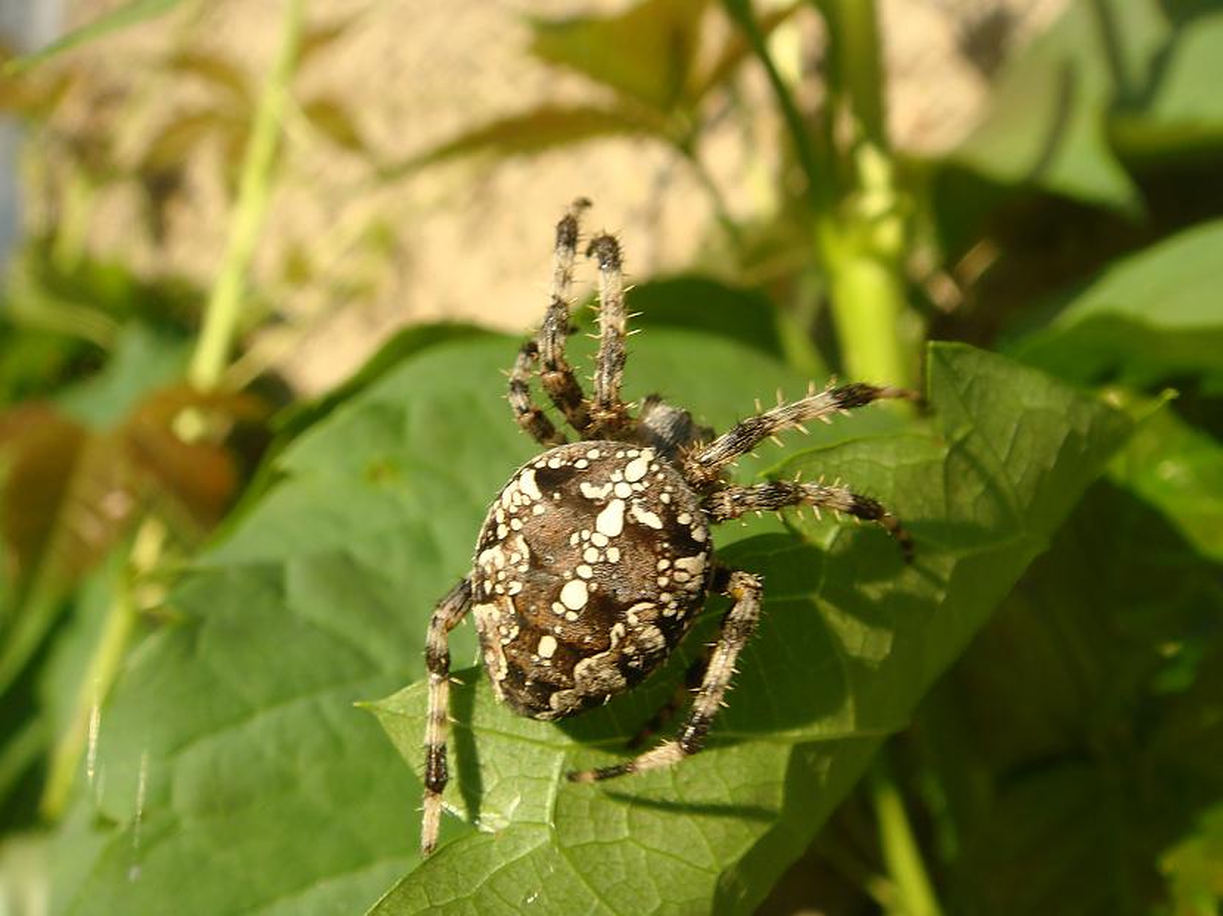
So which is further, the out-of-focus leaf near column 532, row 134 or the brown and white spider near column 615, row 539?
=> The out-of-focus leaf.
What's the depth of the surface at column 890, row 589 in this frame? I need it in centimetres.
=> About 9.3 centimetres.
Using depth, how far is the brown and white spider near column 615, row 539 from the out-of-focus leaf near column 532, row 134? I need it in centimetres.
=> About 5.1 centimetres.
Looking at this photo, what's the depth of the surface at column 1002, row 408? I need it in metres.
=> About 0.094 metres.
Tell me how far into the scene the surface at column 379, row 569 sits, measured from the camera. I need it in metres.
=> About 0.108 metres.
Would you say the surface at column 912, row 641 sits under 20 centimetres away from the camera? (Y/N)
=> Y.
